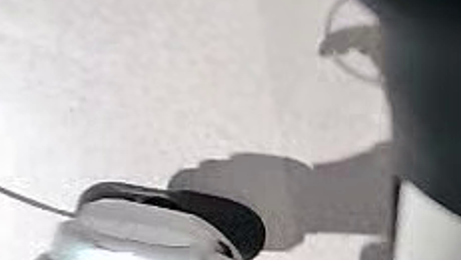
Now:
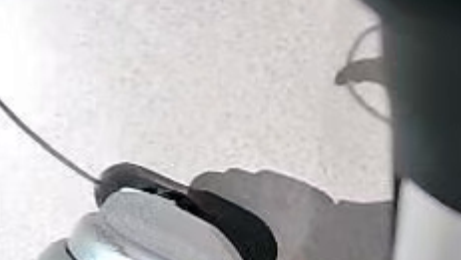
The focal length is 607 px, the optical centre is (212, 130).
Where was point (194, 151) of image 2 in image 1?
[163, 156]
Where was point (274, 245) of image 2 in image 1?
[260, 223]
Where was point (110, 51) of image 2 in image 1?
[55, 85]
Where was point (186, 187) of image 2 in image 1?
[163, 190]
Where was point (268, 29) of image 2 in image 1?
[198, 22]
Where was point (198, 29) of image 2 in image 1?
[132, 41]
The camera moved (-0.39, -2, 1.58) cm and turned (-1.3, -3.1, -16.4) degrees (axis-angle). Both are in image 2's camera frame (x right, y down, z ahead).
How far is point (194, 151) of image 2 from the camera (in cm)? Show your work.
Same point in image 1: (163, 156)
Lens distortion: small
Corrected for the turn = (163, 156) rotated by (1.3, 3.1, 16.4) degrees = (192, 132)
Disparity in y = 132 − 151 = -19 px
Pixels from centre = 132 − 130 = 2 px
Depth = (focal length × move down − pixels from centre × move ahead) ÷ disparity = (607 × (-2) − 2 × 1.58) ÷ (-19) = (-1214 − 3.16) ÷ (-19) = -1217.16 ÷ (-19) = 64.1 cm
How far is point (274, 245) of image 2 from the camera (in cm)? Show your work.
Same point in image 1: (260, 223)
Lens distortion: small
Corrected for the turn = (260, 223) rotated by (1.3, 3.1, 16.4) degrees = (266, 224)
Disparity in y = 224 − 245 = -21 px
Pixels from centre = 224 − 130 = 94 px
Depth = (focal length × move down − pixels from centre × move ahead) ÷ disparity = (607 × (-2) − 94 × 1.58) ÷ (-21) = (-1214 − 148.52) ÷ (-21) = -1362.52 ÷ (-21) = 64.9 cm
